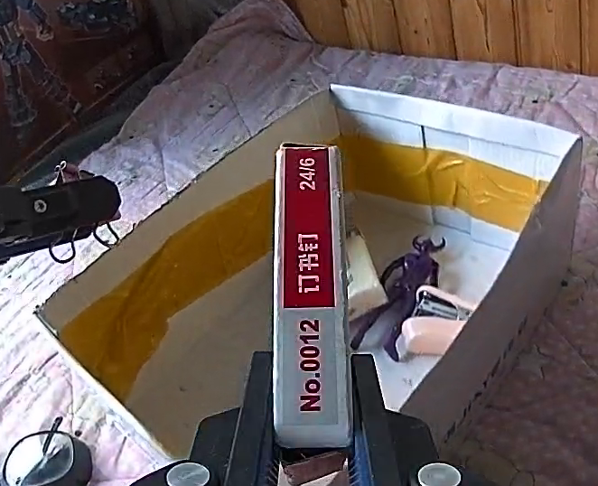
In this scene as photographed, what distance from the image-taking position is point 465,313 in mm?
369

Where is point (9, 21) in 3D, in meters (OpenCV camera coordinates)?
(-0.441, -0.332, 0.712)

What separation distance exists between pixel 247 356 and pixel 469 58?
53.5cm

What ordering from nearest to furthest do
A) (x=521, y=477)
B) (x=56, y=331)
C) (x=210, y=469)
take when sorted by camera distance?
(x=210, y=469) → (x=521, y=477) → (x=56, y=331)

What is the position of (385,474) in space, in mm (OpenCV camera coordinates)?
(13, 36, 80)

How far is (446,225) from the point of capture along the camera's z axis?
0.46m

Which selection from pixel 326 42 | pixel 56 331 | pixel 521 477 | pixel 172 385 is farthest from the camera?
pixel 326 42

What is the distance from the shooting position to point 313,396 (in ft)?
0.32

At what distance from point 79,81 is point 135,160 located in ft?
0.87

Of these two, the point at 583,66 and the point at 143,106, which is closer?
the point at 583,66

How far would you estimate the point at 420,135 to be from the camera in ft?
1.39

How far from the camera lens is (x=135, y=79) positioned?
943mm

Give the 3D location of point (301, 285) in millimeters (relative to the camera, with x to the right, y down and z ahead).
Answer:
(0, 8, 108)

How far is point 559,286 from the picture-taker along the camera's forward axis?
38.4 cm

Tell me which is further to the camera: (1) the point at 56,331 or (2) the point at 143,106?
(2) the point at 143,106

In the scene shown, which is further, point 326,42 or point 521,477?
point 326,42

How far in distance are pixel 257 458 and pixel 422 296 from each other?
326mm

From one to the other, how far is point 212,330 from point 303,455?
1.156 feet

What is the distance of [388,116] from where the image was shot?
0.43 m

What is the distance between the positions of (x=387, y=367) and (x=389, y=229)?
143mm

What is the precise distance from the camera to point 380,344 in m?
0.39

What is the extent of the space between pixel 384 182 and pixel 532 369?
0.22 metres

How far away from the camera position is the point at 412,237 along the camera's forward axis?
0.47 meters
